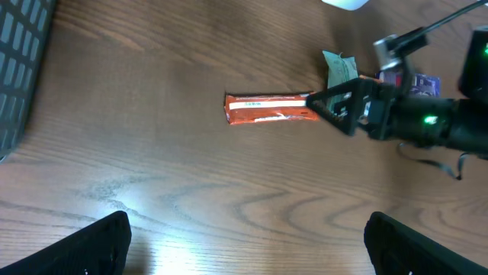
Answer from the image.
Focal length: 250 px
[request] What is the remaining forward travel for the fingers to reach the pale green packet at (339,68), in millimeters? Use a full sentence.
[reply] To be level with the pale green packet at (339,68), the gripper must still advance 388 mm.
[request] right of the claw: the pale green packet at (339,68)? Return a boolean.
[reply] true
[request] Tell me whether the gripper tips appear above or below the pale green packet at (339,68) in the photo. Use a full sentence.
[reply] In the photo, the gripper tips are below the pale green packet at (339,68).
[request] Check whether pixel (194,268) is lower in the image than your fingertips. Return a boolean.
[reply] True.
